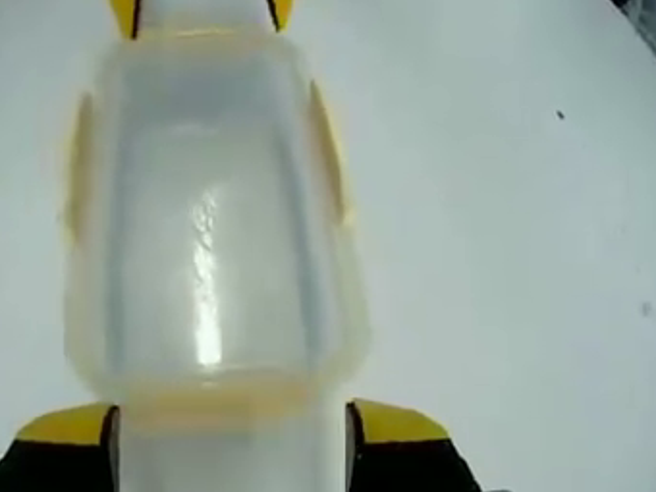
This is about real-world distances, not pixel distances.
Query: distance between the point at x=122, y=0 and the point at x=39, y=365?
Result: 7.7 inches
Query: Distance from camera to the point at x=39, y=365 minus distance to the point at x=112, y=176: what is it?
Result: -2.0 inches
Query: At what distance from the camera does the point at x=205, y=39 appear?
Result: 11.0 inches
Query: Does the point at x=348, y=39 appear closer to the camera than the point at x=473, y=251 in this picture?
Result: no
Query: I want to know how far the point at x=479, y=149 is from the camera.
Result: 11.9 inches
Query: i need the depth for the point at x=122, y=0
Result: 6.2 inches
